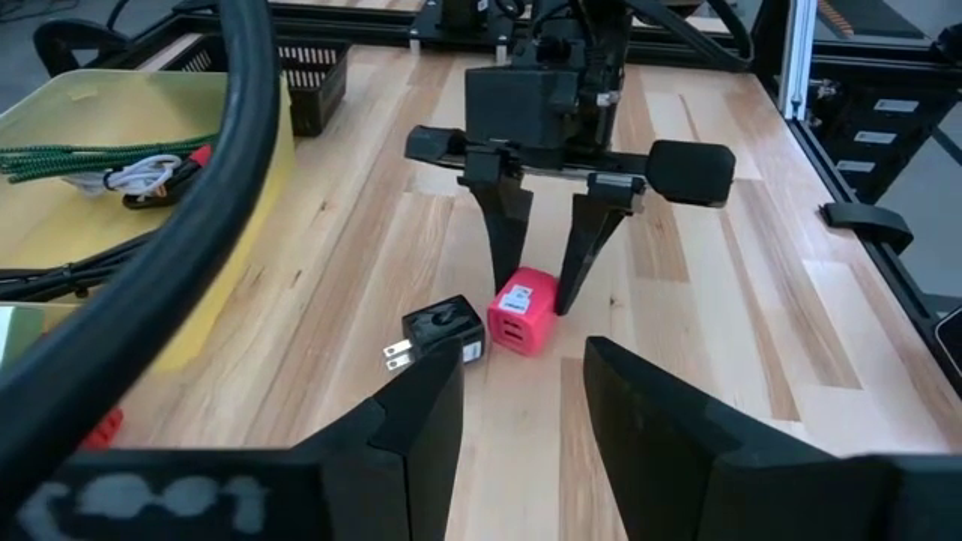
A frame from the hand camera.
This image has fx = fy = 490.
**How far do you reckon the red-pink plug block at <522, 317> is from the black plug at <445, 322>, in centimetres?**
4.3cm

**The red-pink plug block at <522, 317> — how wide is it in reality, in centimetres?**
3.7cm

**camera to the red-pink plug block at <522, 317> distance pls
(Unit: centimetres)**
27.4cm

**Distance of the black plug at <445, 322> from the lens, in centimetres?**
27.1cm

